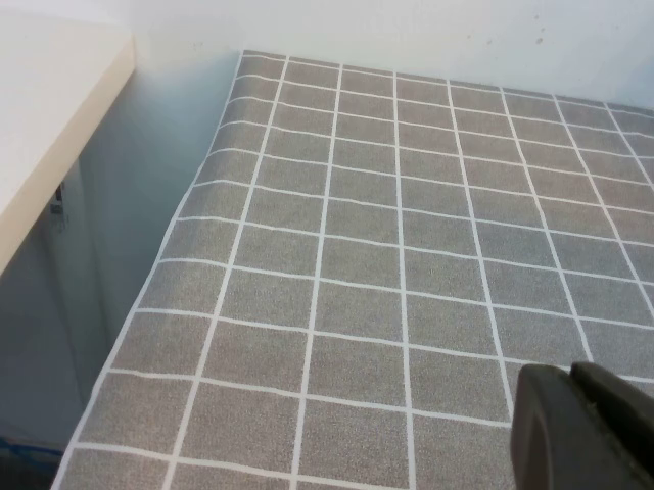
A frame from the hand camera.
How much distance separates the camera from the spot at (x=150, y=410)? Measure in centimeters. 28.7
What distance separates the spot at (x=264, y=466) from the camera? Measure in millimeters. 273
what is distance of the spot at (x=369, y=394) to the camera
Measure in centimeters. 31.4
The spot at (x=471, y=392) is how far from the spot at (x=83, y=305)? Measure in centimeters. 60.7
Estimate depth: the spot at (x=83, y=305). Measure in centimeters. 79.1
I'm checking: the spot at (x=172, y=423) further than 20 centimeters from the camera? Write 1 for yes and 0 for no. 1
